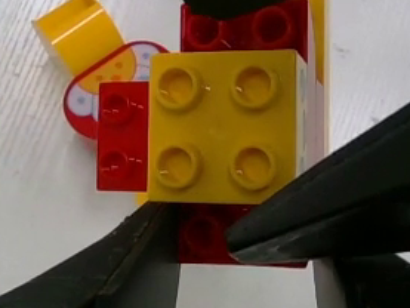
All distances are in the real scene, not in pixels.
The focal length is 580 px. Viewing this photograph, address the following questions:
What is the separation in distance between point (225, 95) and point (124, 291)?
0.05 metres

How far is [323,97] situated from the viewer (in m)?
0.16

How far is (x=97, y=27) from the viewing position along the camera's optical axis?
0.30m

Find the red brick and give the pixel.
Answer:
(215, 236)

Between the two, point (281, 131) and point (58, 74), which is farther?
point (58, 74)

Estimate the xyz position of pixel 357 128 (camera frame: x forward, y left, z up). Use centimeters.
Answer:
(38.5, -10.4, 1.8)

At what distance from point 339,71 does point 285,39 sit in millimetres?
267

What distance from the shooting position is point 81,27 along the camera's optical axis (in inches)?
11.66

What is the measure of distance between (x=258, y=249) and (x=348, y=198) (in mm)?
23

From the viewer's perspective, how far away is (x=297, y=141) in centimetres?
11.6

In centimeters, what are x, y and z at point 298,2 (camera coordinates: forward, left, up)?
(13.2, -2.2, 3.5)

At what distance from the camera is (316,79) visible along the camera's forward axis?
0.14 m

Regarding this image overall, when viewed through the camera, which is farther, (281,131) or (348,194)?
(281,131)

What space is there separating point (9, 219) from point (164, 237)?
0.24 metres

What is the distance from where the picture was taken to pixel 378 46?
39.2 cm

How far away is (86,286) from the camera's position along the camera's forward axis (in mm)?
89

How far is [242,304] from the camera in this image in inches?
14.31

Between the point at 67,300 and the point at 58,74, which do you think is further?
the point at 58,74

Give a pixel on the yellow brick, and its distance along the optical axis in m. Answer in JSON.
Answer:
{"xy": [225, 126], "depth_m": 0.119}
